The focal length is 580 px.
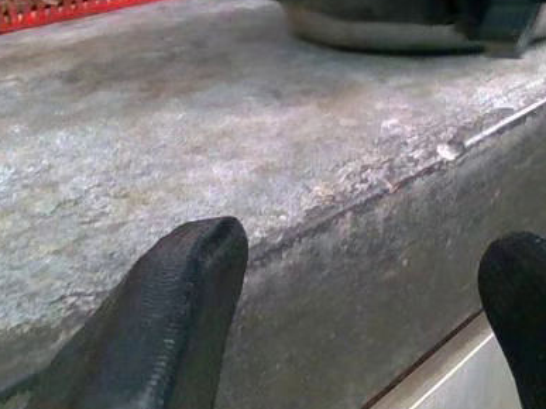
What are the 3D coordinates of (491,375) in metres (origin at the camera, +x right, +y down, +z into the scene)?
(0.093, 0.073, 0.239)

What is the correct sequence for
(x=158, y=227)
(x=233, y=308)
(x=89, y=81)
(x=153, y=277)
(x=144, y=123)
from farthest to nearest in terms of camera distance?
(x=89, y=81)
(x=144, y=123)
(x=158, y=227)
(x=233, y=308)
(x=153, y=277)

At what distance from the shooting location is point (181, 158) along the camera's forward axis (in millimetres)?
181

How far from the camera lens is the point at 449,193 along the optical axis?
171 mm

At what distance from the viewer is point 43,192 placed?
6.74 inches

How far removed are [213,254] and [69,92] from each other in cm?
19.9

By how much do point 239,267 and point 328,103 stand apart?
11.7 cm

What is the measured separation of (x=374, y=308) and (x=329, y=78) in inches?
4.28

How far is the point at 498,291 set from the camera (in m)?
0.09

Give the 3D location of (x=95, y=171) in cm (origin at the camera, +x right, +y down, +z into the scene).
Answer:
(-5.4, -1.0, 18.0)

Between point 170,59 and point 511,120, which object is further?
point 170,59

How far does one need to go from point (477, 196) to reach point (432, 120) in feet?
0.10

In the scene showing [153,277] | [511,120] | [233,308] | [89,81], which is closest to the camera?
[153,277]

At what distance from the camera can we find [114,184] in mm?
170

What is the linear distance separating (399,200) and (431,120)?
4.4 cm

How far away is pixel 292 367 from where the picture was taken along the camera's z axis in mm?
152

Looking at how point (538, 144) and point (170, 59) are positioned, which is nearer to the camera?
point (538, 144)

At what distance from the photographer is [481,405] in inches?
9.55

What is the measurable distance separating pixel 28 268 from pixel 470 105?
14.6 cm

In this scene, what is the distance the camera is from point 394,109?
200mm

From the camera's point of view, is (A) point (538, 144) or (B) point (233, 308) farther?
(A) point (538, 144)

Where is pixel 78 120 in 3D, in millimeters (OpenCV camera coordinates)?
(-74, -32, 225)

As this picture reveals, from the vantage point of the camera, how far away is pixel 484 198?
0.18m
